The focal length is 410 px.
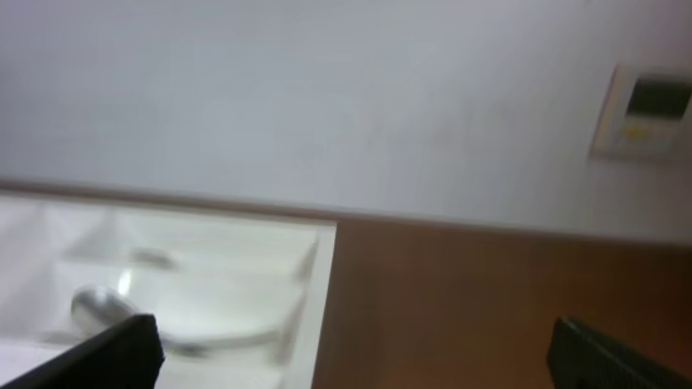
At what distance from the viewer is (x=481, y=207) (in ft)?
2.109

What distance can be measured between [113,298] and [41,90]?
40.7 centimetres

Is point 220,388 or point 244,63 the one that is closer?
point 220,388

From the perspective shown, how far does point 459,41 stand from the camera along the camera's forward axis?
55.6 centimetres

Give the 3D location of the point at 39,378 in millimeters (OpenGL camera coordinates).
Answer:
(-48, -29, -65)

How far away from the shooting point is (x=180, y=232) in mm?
477

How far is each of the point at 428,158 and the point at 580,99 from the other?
231mm

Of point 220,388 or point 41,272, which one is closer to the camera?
point 220,388

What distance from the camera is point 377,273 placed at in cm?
49.2

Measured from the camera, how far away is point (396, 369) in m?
0.357

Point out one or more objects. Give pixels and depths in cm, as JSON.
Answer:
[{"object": "small wall panel", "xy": [652, 105], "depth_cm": 57.4}]

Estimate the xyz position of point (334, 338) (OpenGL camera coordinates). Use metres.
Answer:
(-0.010, -0.135, -0.385)

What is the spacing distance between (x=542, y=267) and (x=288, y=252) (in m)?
0.336

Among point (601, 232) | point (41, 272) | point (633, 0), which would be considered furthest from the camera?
point (601, 232)

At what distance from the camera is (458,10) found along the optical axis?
541 millimetres

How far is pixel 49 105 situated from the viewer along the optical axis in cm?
61.0

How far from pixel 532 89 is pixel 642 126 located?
177 mm

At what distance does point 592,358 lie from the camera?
0.077 metres
